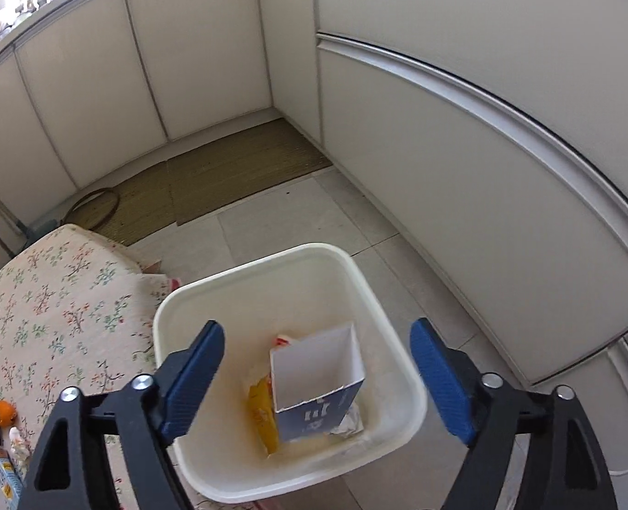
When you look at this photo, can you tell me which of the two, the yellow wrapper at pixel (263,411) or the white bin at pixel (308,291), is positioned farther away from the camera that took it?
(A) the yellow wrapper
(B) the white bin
A
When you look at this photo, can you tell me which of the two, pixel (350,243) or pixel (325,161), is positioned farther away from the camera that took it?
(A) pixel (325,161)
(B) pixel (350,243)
A
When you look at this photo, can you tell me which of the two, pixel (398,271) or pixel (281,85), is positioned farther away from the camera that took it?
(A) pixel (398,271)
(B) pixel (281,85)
B
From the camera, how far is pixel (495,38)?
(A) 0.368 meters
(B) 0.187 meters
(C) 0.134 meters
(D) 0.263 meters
B
